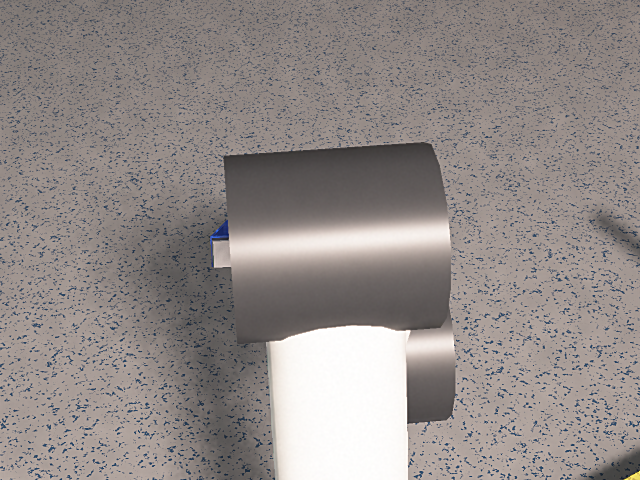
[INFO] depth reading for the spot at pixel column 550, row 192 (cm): 119.1
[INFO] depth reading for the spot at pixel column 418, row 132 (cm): 131.3
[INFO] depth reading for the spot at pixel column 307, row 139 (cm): 130.4
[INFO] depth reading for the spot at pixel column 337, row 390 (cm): 42.2
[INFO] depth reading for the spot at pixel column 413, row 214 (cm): 39.6
